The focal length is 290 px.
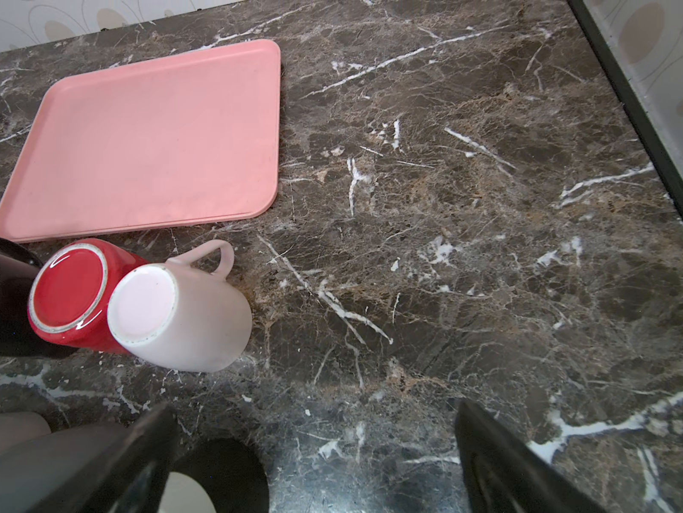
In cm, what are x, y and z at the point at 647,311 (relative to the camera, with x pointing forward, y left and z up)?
(26.2, -25.0, -4.2)

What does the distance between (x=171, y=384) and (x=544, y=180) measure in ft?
1.359

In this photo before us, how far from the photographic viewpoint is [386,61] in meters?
0.383

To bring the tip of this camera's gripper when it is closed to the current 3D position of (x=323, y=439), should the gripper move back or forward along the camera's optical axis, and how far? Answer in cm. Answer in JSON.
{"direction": "forward", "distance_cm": 14.7}

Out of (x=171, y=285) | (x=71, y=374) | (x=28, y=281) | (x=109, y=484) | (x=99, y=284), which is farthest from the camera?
(x=71, y=374)

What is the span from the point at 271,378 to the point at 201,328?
89mm

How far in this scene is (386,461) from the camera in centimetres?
23.5

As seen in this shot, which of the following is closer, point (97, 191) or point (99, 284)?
point (99, 284)

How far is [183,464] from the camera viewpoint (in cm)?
19.3

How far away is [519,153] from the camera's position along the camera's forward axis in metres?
0.321

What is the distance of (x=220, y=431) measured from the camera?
0.811 ft

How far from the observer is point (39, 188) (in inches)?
13.83

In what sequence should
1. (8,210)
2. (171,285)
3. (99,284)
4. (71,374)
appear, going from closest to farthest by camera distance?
(171,285) → (99,284) → (71,374) → (8,210)

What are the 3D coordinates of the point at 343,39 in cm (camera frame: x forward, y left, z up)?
(40.5, 0.0, 28.6)

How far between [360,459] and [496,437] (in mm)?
192

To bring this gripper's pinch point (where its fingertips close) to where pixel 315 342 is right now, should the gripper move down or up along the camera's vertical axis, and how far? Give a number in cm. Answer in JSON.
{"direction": "down", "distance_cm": 2.5}

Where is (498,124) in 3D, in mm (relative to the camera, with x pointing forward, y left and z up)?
(336, -172, 137)

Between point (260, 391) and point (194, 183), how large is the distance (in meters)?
0.240

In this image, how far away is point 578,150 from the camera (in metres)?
0.317

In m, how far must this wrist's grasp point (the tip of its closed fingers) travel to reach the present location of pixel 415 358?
0.182

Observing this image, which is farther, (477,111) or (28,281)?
(477,111)

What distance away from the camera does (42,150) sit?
1.229 feet

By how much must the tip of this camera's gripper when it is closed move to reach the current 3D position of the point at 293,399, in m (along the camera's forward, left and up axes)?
(0.158, 0.036, -0.069)

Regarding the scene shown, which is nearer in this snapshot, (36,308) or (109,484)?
(109,484)

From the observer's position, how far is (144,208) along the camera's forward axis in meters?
0.329

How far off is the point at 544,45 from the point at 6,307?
606mm

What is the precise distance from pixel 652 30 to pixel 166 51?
65.2cm
